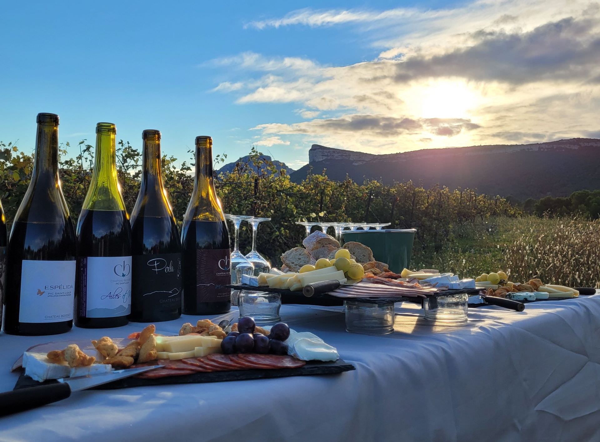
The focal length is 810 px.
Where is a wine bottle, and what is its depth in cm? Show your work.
Pixel: (104, 243)
Endpoints: (102, 326), (105, 122)
Size in pixels = √((105 − 102)² + (326 − 122)²) = 204 px
Actual size ≈ 29.9 cm
Depth = focal length × actual size / size in pixels = 810 × 29.9 / 204 = 118.7 cm
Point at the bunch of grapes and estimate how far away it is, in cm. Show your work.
Pixel: (255, 339)
Endpoints: (222, 340), (289, 336)
Size in pixels = √((289 − 222)² + (340 − 336)²) = 67 px
Actual size ≈ 8.0 cm
Depth = focal length × actual size / size in pixels = 810 × 8.0 / 67 = 96.7 cm
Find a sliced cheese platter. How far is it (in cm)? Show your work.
Pixel: (185, 355)
Endpoints: (14, 365), (336, 350)
Size in pixels = √((336 − 14)² + (365 − 350)²) = 322 px
Actual size ≈ 37.2 cm
Depth = focal length × actual size / size in pixels = 810 × 37.2 / 322 = 93.6 cm
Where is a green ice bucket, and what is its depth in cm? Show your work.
Pixel: (386, 245)
Endpoints: (342, 232), (410, 252)
Size in pixels = √((410 − 342)² + (252 − 232)²) = 71 px
Actual size ≈ 16.6 cm
Depth = focal length × actual size / size in pixels = 810 × 16.6 / 71 = 189.4 cm
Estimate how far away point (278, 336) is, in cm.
98.0
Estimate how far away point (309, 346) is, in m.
0.962
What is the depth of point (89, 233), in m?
1.195
